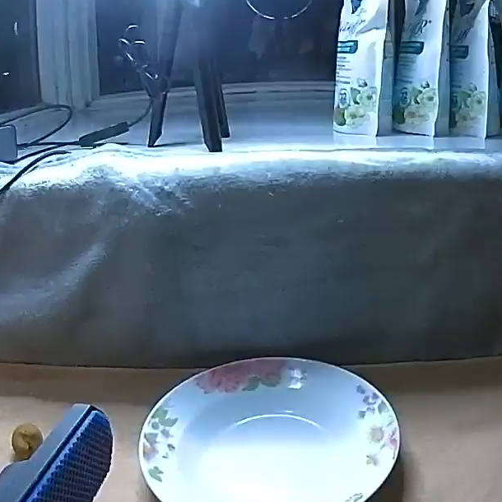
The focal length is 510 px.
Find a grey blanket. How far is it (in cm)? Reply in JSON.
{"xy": [118, 256], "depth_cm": 37.3}
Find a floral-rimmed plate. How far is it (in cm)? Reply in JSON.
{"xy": [256, 448], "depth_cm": 35.7}
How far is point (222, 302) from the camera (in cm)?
39.8
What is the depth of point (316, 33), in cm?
102.3
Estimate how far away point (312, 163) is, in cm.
37.3
